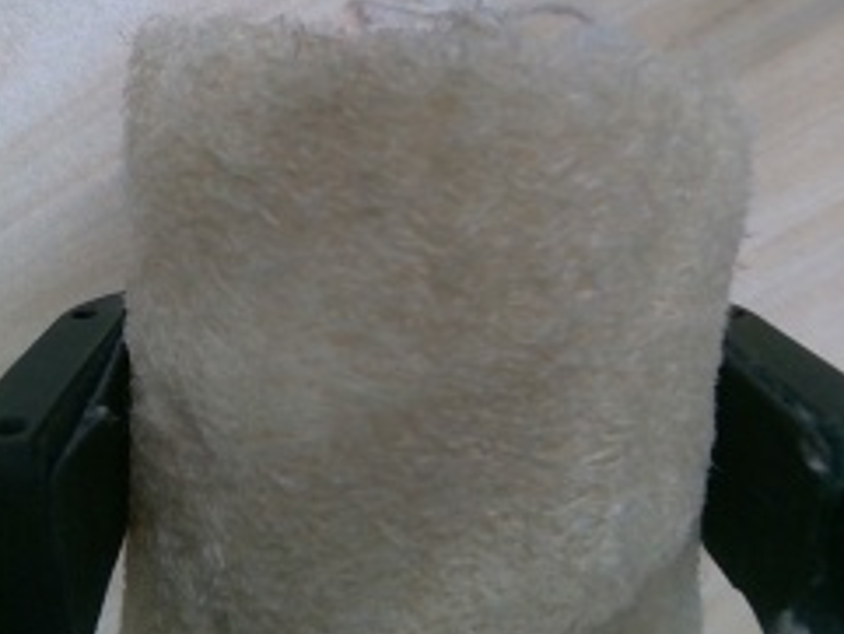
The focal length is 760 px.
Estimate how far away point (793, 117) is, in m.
0.149
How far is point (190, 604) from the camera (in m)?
0.073
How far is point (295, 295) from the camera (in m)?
0.067
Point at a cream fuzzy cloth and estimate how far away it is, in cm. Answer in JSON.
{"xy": [436, 194], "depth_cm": 6.4}
